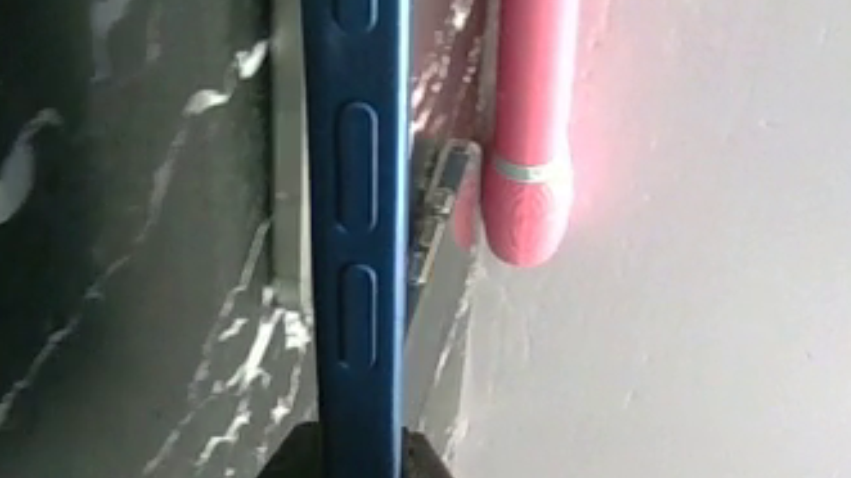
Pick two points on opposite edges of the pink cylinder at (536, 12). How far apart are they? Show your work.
Actual span ≈ 3.3 cm
Opposite edges: (500, 10), (579, 15)
Apparent span = sqrt((579 - 500)^2 + (15 - 10)^2) = 79 px
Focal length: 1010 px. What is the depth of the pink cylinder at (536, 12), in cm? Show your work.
Distance from the camera = focal length * actual span / apparent span = 1010 * 3.3 / 79 = 42.2 cm
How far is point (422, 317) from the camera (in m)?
0.354
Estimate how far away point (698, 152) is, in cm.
48.5
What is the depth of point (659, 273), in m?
0.540
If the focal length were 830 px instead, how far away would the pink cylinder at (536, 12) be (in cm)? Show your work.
Distance from the camera = focal length * actual span / apparent span = 830 * 3.3 / 79 = 34.7 cm
